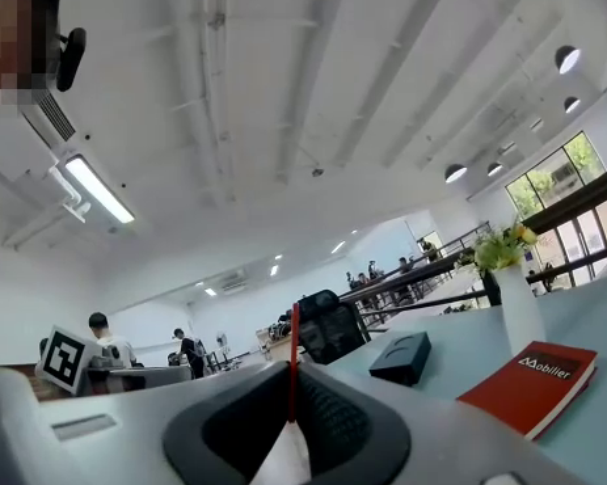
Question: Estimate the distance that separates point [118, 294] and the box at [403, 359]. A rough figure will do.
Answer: 14 ft

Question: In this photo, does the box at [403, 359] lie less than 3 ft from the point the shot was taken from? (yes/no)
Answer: yes

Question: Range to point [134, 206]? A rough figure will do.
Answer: 8 ft

